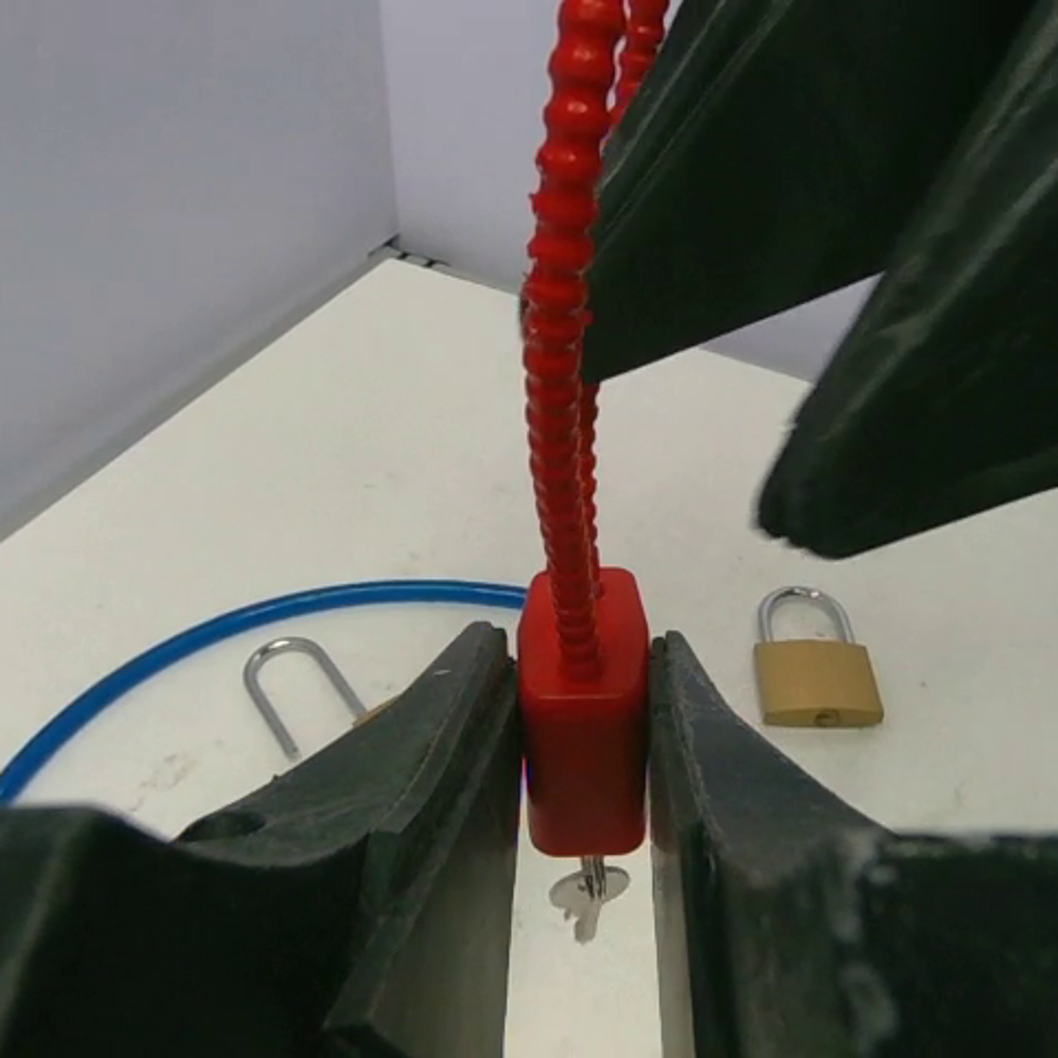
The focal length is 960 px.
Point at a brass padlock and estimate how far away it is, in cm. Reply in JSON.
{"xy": [816, 682], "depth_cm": 53.6}
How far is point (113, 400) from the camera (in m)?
0.683
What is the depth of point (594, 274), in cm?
11.7
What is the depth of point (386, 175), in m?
0.888
